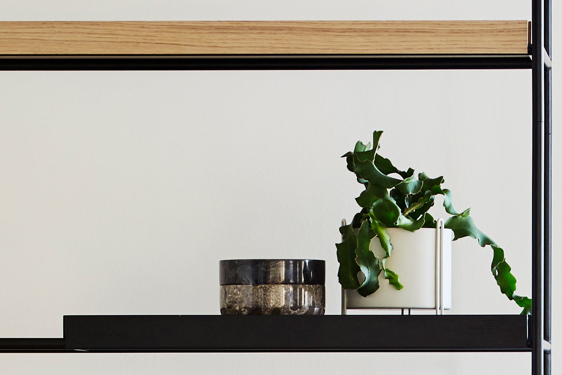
If I'm looking through this camera, how far away is the white ceramic plant pot at (x=409, y=272) (meters)? Answer in a sentence.
Answer: Looking through the camera, the white ceramic plant pot at (x=409, y=272) is about 1.82 m away.
Are the camera and the dark glass lid at (x=271, y=272) more than 1 m apart? Return a boolean.
Answer: true
Depth of the black metal shelf at (x=295, y=331) from the viewer (meters)? Answer in a sentence.
Answer: Seen from the camera, the black metal shelf at (x=295, y=331) lies at a depth of 1.79 m.
Give the 3D distance separating the black metal shelf at (x=295, y=331) and the spot at pixel (x=118, y=220). (in meters) Answer in a sentence.
Answer: The straight-line distance between the black metal shelf at (x=295, y=331) and the spot at pixel (x=118, y=220) is 0.43 m.
Quick one: depth of the spot at pixel (x=482, y=277) (meters)? Tell me briefly.
Answer: The spot at pixel (x=482, y=277) sits 2.05 m from the camera.
distance from camera to the spot at pixel (x=412, y=107) (meters)? Answer in a sentence.
Answer: Looking through the camera, the spot at pixel (x=412, y=107) is about 2.06 m away.
Checking: how far is the spot at pixel (x=118, y=220) from my camera right now (meters)? Answer in a sentence.
Answer: Relative to the camera, the spot at pixel (x=118, y=220) sits at a depth of 2.07 m.
The spot at pixel (x=482, y=277) and the dark glass lid at (x=271, y=272): distance (meters)? Reply in plain English.
Answer: Straight-line distance, the spot at pixel (x=482, y=277) to the dark glass lid at (x=271, y=272): 0.39 m.
